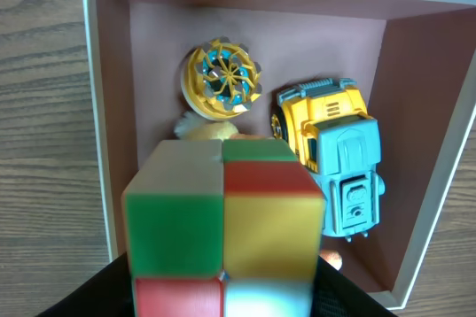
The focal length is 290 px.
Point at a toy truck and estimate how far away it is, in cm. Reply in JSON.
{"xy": [334, 155], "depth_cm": 17.4}
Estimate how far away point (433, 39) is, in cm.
16.9
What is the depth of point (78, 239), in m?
0.253
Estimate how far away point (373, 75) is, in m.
0.227
